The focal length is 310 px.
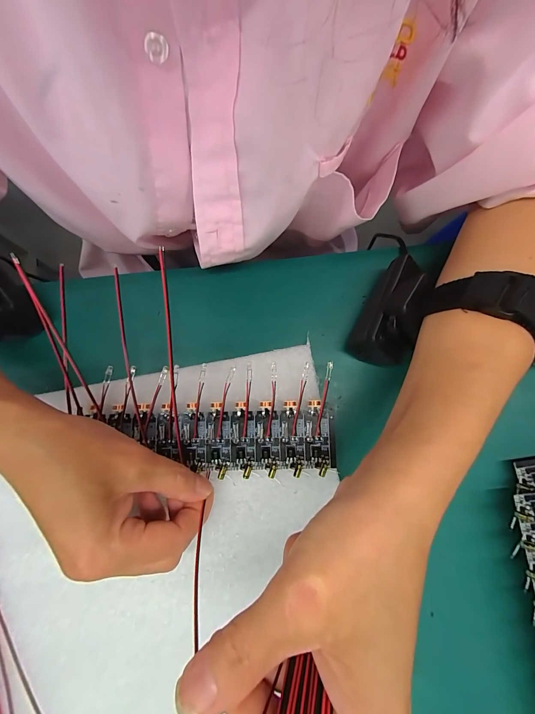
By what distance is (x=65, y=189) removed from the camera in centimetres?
19.6

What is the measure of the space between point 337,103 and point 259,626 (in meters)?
0.218

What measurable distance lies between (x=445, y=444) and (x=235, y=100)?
0.184 meters

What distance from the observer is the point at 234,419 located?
0.197 metres

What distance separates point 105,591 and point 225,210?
9.45 inches

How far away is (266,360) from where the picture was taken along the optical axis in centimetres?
20.8

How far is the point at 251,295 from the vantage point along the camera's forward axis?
22.5 centimetres

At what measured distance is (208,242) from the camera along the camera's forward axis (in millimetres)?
198

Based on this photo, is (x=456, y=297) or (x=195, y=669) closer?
(x=195, y=669)

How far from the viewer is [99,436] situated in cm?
14.5

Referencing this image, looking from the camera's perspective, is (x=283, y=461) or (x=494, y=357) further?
(x=283, y=461)

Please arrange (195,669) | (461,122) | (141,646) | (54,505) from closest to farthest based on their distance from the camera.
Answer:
(195,669) → (54,505) → (461,122) → (141,646)

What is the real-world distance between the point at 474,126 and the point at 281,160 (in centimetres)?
9.7

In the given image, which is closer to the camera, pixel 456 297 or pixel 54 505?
pixel 54 505

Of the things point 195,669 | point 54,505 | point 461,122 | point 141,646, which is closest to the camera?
point 195,669

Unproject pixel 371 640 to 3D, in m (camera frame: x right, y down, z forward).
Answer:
(0.032, 0.087, 0.094)

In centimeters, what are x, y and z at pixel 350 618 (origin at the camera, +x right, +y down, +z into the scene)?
(2.6, 8.1, 9.5)

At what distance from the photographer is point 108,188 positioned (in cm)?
18.1

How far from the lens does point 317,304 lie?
225mm

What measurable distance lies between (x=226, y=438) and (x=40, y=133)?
196 millimetres

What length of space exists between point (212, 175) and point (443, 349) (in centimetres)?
15.6

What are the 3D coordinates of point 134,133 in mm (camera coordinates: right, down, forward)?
(-67, -113, 155)

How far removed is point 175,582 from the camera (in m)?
0.183
